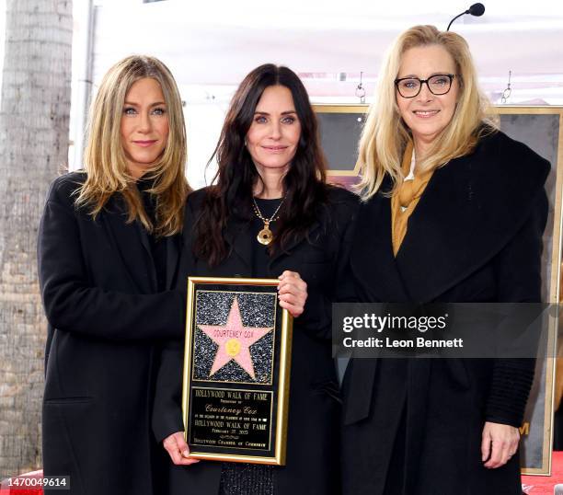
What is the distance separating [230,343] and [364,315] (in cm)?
47

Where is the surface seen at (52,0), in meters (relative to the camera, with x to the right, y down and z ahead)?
(-1.42, -1.54, 5.00)

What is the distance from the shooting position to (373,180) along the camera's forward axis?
2900 millimetres

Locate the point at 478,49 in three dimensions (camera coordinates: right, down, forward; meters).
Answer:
(0.95, -0.95, 3.85)

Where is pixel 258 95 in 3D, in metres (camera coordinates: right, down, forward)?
(-0.08, -0.55, 2.91)

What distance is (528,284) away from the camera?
2.51 metres

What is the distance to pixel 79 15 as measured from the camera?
416 centimetres

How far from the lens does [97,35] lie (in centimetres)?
407

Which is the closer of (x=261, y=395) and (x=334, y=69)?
(x=261, y=395)

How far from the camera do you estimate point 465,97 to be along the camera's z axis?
276 centimetres

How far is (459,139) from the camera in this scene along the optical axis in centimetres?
273

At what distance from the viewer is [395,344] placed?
8.79ft

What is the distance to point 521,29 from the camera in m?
3.80

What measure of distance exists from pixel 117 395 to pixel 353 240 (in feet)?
3.29

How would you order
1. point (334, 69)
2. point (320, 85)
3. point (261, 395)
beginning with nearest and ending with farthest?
point (261, 395), point (334, 69), point (320, 85)

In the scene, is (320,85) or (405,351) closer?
(405,351)

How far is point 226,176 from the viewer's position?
299 centimetres

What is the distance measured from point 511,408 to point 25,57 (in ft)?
12.5

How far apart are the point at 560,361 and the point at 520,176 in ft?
6.16

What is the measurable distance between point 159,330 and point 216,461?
49 centimetres

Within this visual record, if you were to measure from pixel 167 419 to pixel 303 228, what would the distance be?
805 mm

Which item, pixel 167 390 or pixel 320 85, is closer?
pixel 167 390

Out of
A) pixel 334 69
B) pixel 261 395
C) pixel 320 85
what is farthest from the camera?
pixel 320 85
